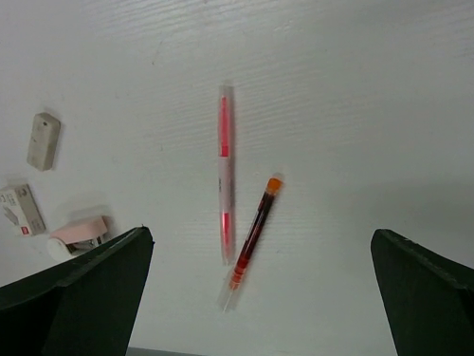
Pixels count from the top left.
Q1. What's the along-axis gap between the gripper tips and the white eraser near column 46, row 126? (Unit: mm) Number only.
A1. 176

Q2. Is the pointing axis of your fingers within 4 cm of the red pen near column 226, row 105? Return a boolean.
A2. False

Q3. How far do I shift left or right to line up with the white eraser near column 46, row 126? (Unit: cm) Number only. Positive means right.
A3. -19.4

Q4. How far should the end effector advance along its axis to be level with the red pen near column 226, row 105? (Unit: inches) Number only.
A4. 5.8

